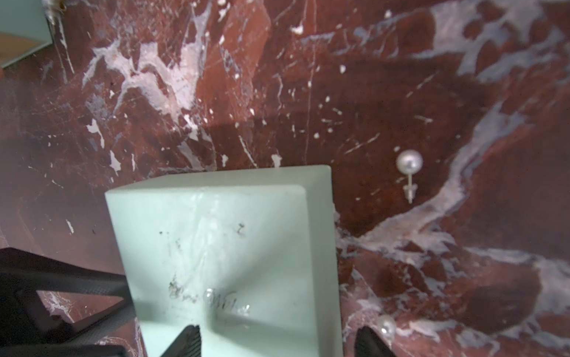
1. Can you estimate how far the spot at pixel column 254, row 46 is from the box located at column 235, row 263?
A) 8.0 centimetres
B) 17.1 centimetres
A)
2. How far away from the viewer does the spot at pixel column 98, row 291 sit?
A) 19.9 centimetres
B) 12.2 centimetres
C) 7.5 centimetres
B)
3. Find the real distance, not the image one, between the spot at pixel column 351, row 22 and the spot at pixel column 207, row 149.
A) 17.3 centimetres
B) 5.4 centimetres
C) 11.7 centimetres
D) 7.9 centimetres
D)
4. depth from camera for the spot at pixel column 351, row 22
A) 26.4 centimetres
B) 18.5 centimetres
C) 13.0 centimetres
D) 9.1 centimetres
D)
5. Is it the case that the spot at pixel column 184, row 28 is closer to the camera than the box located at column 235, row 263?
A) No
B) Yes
A)
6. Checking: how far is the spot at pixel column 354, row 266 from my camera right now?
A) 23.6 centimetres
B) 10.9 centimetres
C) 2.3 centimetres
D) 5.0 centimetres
B)
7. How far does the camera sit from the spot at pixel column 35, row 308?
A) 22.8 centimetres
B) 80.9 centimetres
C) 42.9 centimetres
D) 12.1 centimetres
D)
